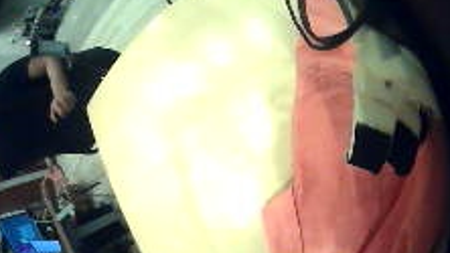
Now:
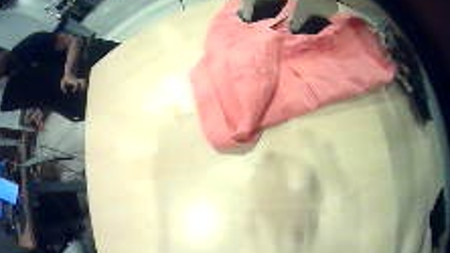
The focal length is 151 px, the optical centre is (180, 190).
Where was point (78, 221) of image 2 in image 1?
[123, 236]
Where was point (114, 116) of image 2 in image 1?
[164, 203]
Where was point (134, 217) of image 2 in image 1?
out of view
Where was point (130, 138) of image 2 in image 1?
[208, 244]
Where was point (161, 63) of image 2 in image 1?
[231, 105]
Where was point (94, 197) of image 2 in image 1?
out of view
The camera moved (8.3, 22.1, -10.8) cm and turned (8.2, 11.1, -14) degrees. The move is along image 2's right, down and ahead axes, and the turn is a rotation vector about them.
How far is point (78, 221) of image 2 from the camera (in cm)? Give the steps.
Same point in image 1: (123, 236)
Lens distortion: too large to triangulate
Depth by eye ≈ 180.0 cm
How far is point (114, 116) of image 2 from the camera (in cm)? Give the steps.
Same point in image 1: (164, 203)
Lens distortion: too large to triangulate
Depth by eye ≈ 32.7 cm
